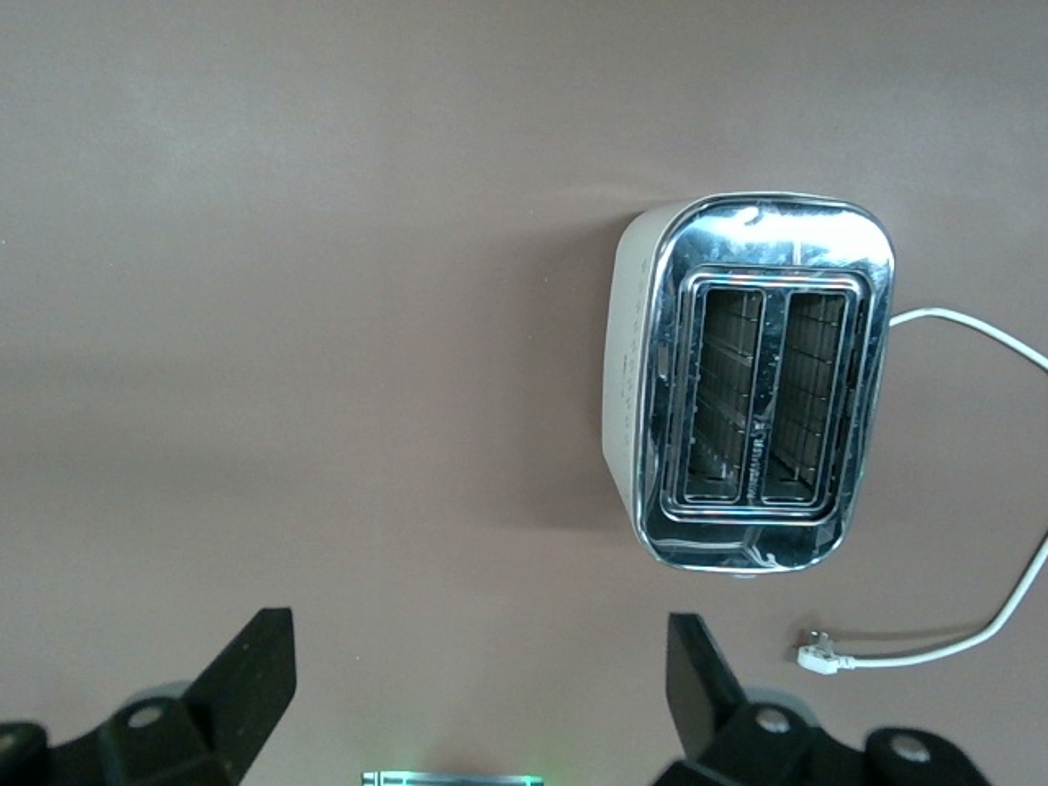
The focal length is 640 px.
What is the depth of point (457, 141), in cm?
52.6
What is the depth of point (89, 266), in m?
0.541
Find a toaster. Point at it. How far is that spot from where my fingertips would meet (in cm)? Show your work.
Where the fingertips would meet: pixel (486, 626), depth ≈ 16.4 cm
Toaster: pixel (747, 315), depth ≈ 40.0 cm
Ahead = object depth − fingertip depth = 40.0 − 16.4 = 23.6 cm
Right of the fingertips ≈ 14.9 cm
Down from the fingertips ≈ -11.1 cm
Total distance = √(ahead² + right² + down²) = √(23.6² + 14.9² + (-11.1)²) = 30.0 cm
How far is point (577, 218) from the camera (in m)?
0.544
